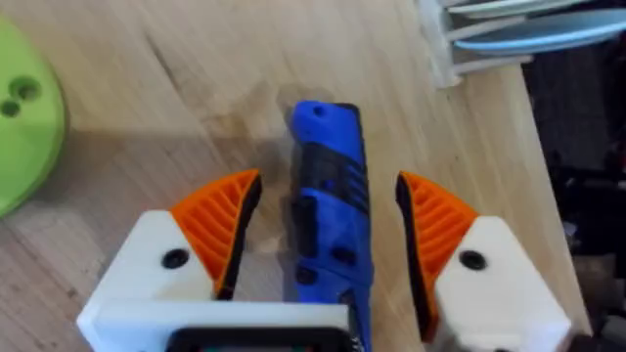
### How far back from the lens is the blue screwdriver located at 328,197? I need it in centimetres. Roughly is fine. Leave out the unit.
20

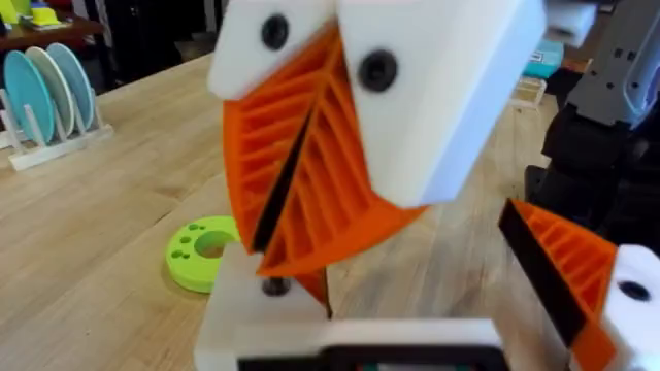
### How far back from the lens is the white angular plastic holder located at 258,308? I need it in centimetres. Roughly is fine. Leave out the unit.
10

